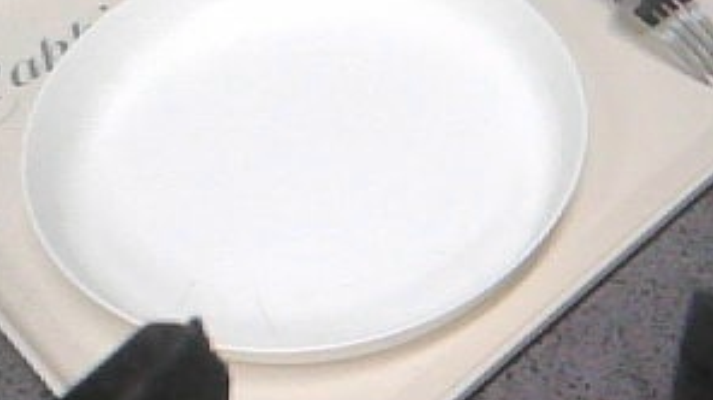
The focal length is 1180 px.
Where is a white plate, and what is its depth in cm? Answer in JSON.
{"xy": [309, 143], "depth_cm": 40.3}
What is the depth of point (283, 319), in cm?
35.4
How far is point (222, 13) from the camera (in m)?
0.443
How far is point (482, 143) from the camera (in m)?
0.400
